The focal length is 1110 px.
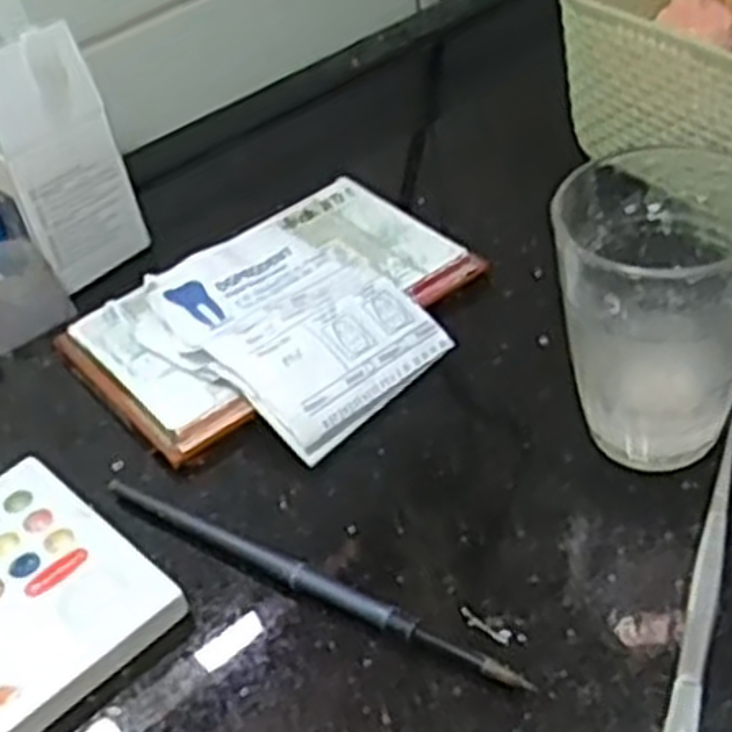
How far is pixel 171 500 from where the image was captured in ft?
1.285

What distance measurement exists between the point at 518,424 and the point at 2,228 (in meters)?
0.260

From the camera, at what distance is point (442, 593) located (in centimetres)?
35.1

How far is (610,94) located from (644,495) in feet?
0.630

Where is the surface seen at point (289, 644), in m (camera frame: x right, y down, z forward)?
(-0.024, 0.088, 0.346)

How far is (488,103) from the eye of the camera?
28.76 inches

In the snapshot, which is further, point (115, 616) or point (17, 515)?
point (17, 515)

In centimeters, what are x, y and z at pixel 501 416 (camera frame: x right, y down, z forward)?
(5.0, 1.9, 40.2)

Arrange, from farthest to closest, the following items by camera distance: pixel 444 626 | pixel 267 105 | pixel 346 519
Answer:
pixel 267 105 > pixel 346 519 > pixel 444 626

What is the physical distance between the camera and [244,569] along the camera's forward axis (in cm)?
37.0

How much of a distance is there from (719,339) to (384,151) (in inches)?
14.85

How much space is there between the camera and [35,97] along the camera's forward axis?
1.553 ft

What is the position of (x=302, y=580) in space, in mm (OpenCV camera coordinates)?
(-20, 69, 356)

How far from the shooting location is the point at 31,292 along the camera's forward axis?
1.610 feet

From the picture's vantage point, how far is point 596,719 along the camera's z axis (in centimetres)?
31.2

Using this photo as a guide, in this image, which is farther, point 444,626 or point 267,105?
point 267,105

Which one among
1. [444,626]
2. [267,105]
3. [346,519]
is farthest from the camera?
[267,105]

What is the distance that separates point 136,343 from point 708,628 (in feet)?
0.790

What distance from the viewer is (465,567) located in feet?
1.171

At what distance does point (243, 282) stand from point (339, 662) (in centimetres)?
17.2

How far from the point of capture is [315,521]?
0.380 m

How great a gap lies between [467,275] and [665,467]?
0.124m
